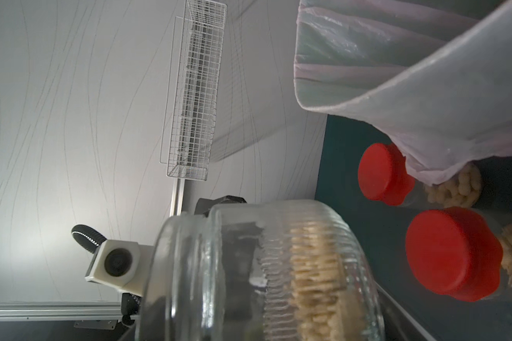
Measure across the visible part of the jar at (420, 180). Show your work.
Physical span ≈ 14.4 cm
Edges: (359, 166), (479, 195)
Apparent span = sqrt((479 - 359)^2 + (195 - 166)^2) = 123 px
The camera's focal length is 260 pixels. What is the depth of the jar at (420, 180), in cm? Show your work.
Distance = focal length * physical span / apparent span = 260 * 14.4 / 123 = 30.4 cm
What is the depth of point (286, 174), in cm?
83.9
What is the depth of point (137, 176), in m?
0.739
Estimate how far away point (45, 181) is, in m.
0.686
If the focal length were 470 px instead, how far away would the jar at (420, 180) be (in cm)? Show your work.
Distance = focal length * physical span / apparent span = 470 * 14.4 / 123 = 55.0 cm
